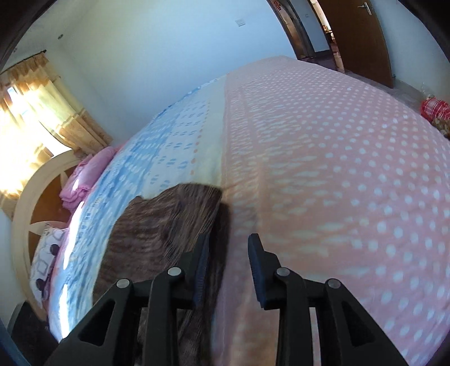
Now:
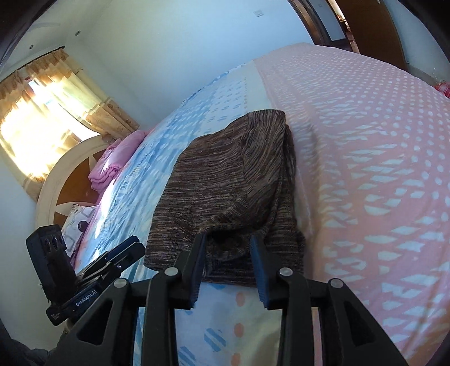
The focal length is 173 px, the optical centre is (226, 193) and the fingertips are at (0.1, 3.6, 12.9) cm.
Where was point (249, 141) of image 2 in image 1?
[171, 233]
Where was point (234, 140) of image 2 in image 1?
[160, 223]
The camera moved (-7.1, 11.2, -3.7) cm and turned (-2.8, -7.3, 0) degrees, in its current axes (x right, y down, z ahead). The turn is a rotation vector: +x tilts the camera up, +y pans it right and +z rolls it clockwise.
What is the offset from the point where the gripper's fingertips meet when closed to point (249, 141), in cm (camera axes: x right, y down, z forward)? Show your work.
Match in image 1: (171, 233)
Lens distortion: small
Without the rotation = (171, 233) rotated by (2.8, 7.3, 0) degrees = (195, 223)
Parallax in y = 223 - 141 = 82 px
Pixels from centre = 223 - 193 = 30 px
Depth = (focal length * move down - pixels from centre * move ahead) / parallax = (173 * 11.2 - 30 * (-3.7)) / 82 = (1937.6 - (-111)) / 82 = 2048.6 / 82 = 25.0 cm
Right of the camera ~ 3.3 cm
Down from the camera ~ -7.9 cm
From the fingertips = (right, down, depth) - fingertips = (3.3, -7.9, 25.0) - (0.1, 3.6, 12.9) = (3.2, -11.5, 12.1) cm
Would the fingertips close on that exact spot? no
